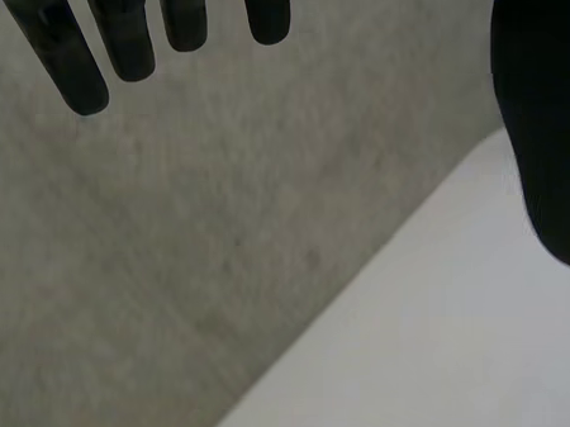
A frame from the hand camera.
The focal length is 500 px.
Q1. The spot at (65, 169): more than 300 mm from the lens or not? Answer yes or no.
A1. Yes

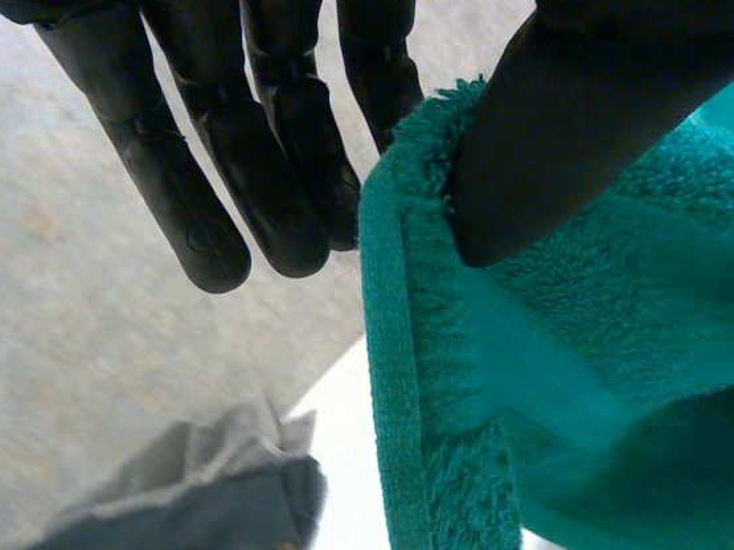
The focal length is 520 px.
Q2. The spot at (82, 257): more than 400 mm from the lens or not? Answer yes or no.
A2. Yes

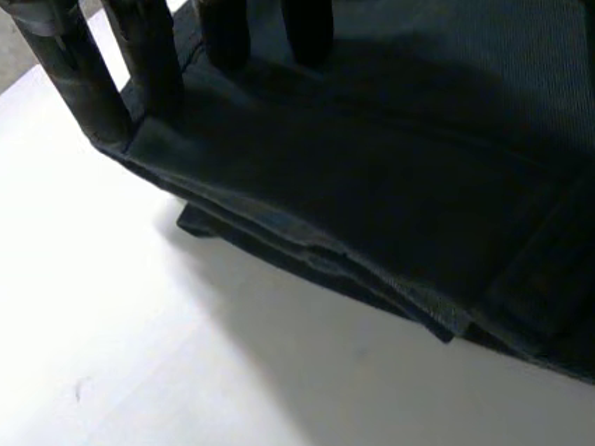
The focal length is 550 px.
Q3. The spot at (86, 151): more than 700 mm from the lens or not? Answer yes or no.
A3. No

